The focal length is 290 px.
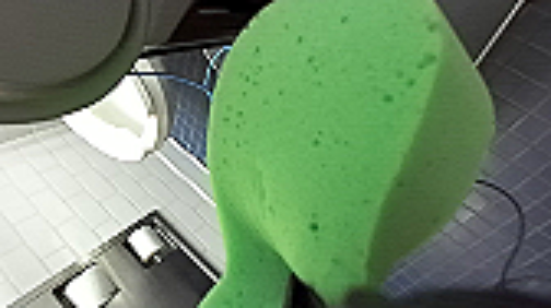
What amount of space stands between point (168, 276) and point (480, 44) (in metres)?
1.030

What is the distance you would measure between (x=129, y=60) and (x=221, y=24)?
0.120 m

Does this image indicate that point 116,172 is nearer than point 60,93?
No

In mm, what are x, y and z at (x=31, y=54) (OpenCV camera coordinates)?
(-89, -38, 106)

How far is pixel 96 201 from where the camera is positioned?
1087 mm

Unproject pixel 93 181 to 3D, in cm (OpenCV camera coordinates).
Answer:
(-69.3, 10.1, 113.6)

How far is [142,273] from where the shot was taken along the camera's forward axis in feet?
3.173

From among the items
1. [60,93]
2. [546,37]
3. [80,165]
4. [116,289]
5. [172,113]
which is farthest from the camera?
[80,165]

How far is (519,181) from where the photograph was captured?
62.1 centimetres

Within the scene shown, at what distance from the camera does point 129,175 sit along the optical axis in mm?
1201

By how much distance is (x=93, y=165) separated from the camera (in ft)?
3.893

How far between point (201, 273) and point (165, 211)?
0.287 m

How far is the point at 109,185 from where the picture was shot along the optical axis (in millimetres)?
1148

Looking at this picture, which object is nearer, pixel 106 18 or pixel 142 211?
pixel 106 18

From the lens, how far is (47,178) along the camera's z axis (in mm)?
1089

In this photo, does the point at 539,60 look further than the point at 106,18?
Yes

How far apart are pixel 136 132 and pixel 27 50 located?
727mm

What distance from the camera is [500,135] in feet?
1.995

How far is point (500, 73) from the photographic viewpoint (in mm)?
568

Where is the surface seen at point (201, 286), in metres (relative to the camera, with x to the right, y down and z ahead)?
(-0.227, 0.448, 0.983)

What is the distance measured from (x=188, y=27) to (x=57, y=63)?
12.2 centimetres

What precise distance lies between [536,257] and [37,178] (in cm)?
156.1

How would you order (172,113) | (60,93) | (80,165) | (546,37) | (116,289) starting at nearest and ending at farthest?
(60,93), (546,37), (172,113), (116,289), (80,165)
